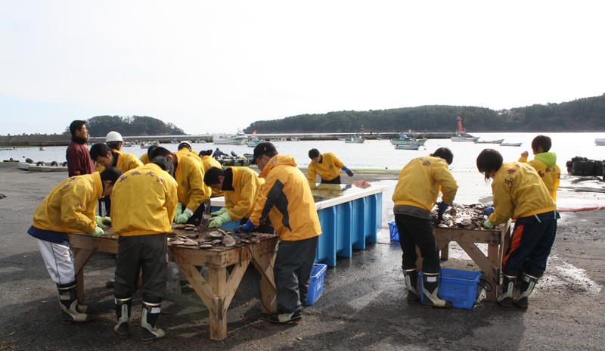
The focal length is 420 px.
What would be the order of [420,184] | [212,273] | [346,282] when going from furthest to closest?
[346,282] > [420,184] > [212,273]

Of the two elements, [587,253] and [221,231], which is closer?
[221,231]

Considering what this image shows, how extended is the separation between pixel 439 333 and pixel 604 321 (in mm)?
1938

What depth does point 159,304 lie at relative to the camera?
427 centimetres

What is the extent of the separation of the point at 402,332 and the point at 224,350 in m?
1.88

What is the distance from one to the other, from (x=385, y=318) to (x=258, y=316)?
4.87 feet

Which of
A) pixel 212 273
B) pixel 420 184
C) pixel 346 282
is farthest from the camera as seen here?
pixel 346 282

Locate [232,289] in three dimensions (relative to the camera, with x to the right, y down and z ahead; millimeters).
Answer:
(-713, 1161, 4285)

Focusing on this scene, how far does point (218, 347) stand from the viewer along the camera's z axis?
416 cm

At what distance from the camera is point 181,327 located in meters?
4.66

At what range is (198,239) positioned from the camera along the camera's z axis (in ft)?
15.3

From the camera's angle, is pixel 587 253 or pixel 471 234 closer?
pixel 471 234

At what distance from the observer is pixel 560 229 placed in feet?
29.6

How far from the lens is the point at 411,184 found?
16.4 feet

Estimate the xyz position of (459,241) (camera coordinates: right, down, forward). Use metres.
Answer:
(2.00, 0.85, 5.37)

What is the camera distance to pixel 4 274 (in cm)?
644

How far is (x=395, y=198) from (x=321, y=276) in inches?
54.4

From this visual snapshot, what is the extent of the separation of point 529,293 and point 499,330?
0.84 meters

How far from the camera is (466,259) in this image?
7285mm

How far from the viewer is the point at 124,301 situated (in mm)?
4281

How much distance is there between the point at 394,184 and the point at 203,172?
1158 centimetres

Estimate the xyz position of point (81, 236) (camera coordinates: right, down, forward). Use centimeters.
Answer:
(-259, 71, 492)

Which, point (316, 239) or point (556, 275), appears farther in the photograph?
point (556, 275)
